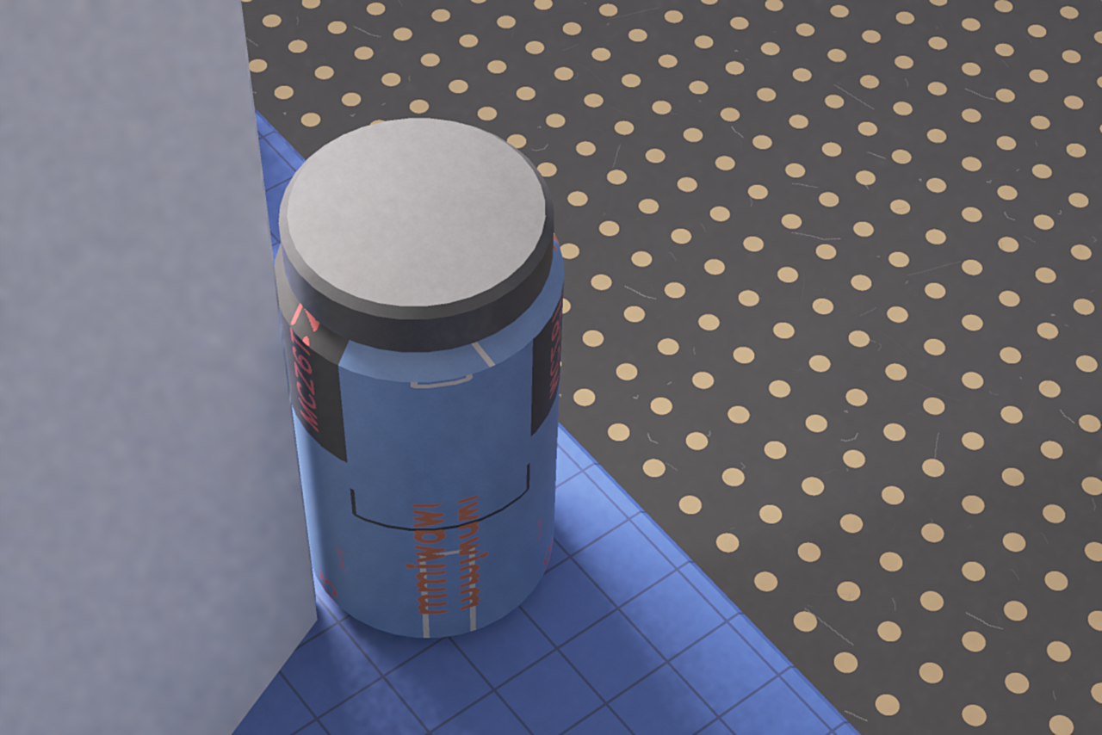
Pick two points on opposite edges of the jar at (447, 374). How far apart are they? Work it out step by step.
Real size ≈ 6.2 cm
Edge pixels: (291, 394), (559, 361)
Size in the image = √((559 − 291)² + (394 − 361)²) = 270 px
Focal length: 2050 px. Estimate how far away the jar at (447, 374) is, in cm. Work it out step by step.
Depth = focal length × real size / size in the image = 2050 × 6.2 / 270 = 47.1 cm
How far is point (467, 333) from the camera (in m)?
0.439
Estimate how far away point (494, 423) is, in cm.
46.4
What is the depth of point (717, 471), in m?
1.583
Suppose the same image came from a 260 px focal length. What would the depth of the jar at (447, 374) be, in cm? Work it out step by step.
Depth = focal length × real size / size in the image = 260 × 6.2 / 270 = 6.0 cm
